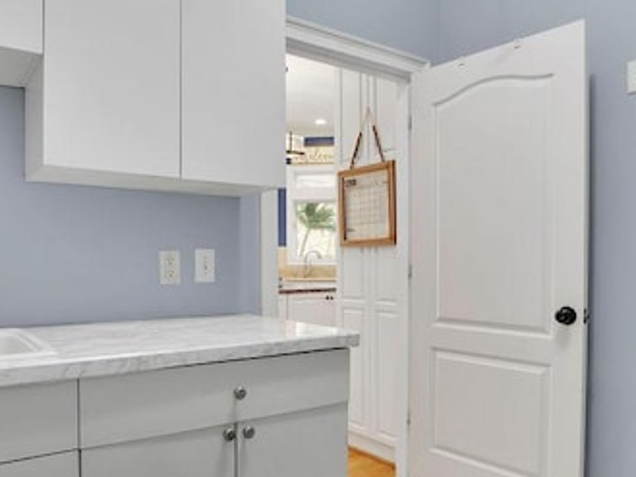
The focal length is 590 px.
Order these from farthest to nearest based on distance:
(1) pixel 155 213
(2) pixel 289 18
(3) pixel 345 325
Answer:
(3) pixel 345 325 → (2) pixel 289 18 → (1) pixel 155 213

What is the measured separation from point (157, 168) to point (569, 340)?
66.1 inches

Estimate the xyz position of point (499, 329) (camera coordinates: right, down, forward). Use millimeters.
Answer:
(777, 395, 2553)

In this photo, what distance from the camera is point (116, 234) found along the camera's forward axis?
78.3 inches

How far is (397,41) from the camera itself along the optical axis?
9.51 feet

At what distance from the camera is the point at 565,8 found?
2598 millimetres

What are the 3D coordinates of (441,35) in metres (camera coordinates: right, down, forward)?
(0.62, -1.02, 3.08)

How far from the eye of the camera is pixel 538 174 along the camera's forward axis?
2447 mm

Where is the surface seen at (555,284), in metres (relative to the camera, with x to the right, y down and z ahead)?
(0.94, 0.19, 2.37)

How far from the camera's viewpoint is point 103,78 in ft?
5.39

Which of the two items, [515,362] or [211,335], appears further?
[515,362]

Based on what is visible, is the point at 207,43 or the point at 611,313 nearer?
the point at 207,43

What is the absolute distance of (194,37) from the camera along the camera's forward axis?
1819 mm

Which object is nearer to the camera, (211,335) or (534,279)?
(211,335)

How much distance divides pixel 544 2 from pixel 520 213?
949mm

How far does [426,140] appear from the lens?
2865 mm

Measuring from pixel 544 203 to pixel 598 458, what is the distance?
1.06 meters

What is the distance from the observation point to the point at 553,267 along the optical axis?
238 centimetres

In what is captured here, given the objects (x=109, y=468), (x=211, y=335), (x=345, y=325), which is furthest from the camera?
(x=345, y=325)

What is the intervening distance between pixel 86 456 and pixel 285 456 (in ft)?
1.79

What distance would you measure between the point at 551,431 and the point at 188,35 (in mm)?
1996

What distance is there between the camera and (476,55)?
2.68 metres

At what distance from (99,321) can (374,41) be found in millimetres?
1755
